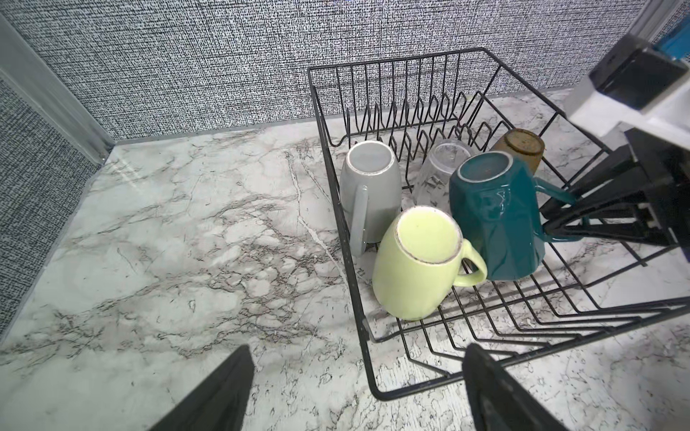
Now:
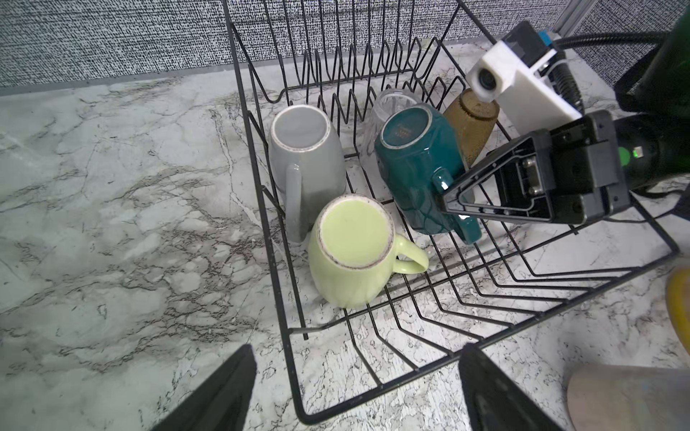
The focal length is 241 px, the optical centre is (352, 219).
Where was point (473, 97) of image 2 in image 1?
[518, 136]
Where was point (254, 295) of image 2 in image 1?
[315, 304]
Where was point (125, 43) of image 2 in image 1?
[228, 105]
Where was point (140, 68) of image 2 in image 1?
[234, 122]
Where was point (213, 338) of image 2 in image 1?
[277, 339]
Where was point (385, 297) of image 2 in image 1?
[438, 317]
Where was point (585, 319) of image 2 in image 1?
[672, 368]
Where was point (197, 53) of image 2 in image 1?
[277, 111]
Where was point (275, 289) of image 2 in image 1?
[350, 282]
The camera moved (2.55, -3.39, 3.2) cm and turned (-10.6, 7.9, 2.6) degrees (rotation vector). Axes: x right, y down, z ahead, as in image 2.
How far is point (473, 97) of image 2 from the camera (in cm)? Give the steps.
Match in image 1: (518, 136)
Lens distortion: small, but non-square pixels can throw off triangulation
Depth by eye ≈ 28.0 cm
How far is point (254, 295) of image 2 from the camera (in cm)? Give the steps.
Match in image 1: (315, 304)
Lens distortion: small
Without the rotation = (315, 304) rotated by (10.6, -7.9, -2.6) degrees = (285, 260)
Shift in y = 260 − 295 = -35 px
Pixels from centre = 260 − 219 = 41 px
Depth = (focal length × move down − pixels from centre × move ahead) ÷ shift = (241 × (-3.39) − 41 × 3.2) ÷ (-35) = (-816.99 − 131.2) ÷ (-35) = -948.19 ÷ (-35) = 27.1 cm
